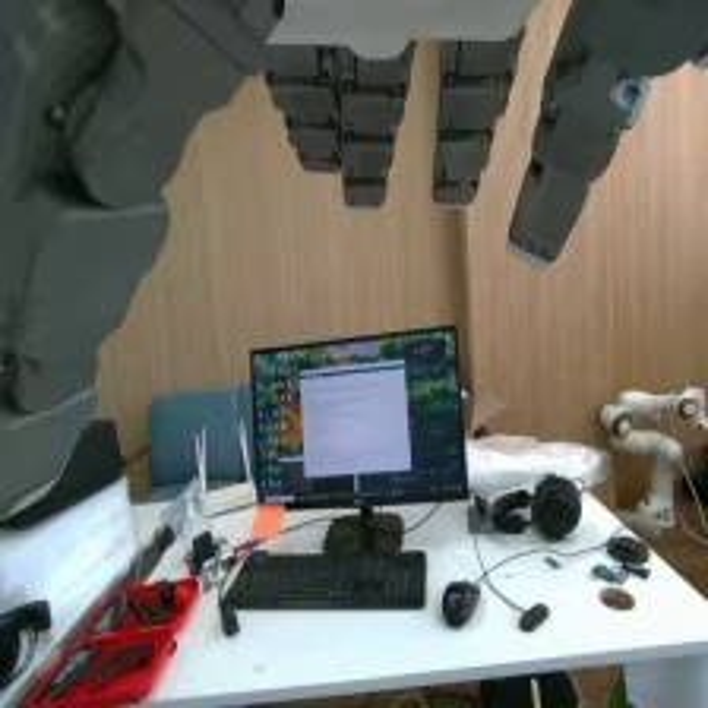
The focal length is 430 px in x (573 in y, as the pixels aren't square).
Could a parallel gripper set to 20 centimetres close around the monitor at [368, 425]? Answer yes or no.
No.
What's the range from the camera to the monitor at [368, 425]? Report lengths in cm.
109.2 centimetres.
